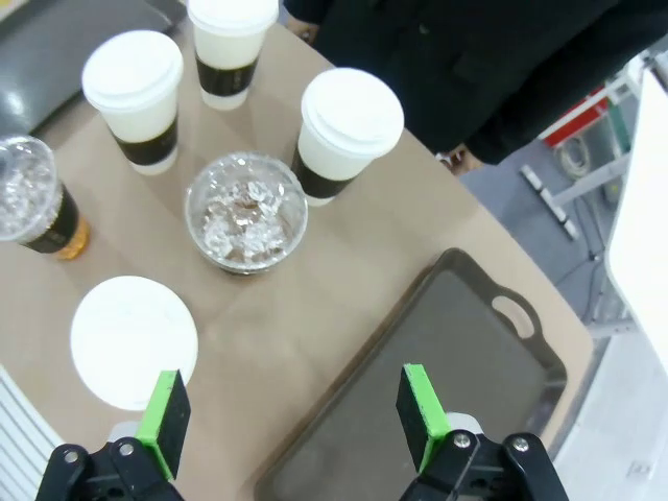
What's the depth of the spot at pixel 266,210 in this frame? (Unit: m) Somewhere near 0.264 m.
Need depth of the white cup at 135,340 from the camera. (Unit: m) About 0.217 m from the camera.
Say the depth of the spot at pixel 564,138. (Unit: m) Looks like 1.927 m.
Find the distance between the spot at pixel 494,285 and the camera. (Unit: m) Approximately 0.467 m.
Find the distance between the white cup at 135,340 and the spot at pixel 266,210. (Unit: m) My estimate is 0.127 m.
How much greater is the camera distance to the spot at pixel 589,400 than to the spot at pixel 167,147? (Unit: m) 1.246 m behind.
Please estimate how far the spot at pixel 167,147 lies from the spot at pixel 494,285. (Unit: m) They're about 0.429 m apart.
